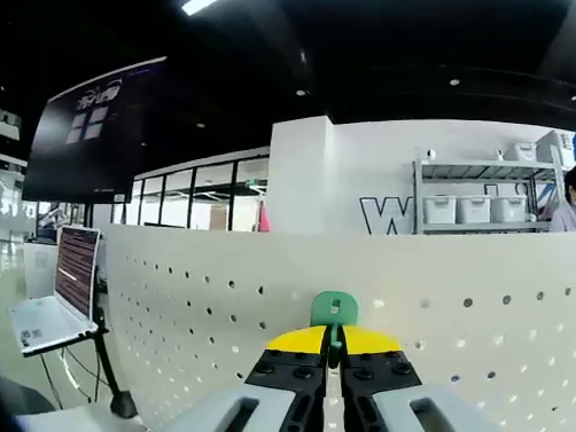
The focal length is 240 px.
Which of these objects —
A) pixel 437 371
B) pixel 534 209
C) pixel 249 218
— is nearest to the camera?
pixel 437 371

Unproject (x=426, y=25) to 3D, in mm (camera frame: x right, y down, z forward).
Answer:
(1103, -1675, 1357)

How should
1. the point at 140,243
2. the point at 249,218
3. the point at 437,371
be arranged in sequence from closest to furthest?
1. the point at 437,371
2. the point at 140,243
3. the point at 249,218

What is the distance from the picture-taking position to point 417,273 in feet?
0.376

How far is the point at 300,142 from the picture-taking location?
2.767m

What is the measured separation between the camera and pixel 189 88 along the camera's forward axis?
2.521 m

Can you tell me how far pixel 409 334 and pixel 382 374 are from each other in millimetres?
66

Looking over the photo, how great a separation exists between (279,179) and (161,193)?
11.188 ft

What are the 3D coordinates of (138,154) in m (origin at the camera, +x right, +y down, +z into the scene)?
(-0.314, -0.123, 0.421)

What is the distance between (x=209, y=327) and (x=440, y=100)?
2.990 m

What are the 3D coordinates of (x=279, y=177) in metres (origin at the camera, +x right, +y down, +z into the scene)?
(-0.105, -0.454, 2.823)

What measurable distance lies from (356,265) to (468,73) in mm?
2772

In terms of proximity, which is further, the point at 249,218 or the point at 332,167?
the point at 249,218

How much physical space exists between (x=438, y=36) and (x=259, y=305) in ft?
8.116

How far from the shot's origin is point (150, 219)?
192.73 inches

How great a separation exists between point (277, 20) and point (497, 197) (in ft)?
8.254

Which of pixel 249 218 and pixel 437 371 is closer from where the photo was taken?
pixel 437 371

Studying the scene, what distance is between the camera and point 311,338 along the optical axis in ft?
0.305

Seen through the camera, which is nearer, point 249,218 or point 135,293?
point 135,293

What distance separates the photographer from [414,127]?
7.829ft

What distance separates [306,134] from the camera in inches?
107.92

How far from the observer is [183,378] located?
19.3 centimetres

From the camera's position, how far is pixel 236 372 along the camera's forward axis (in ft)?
0.531
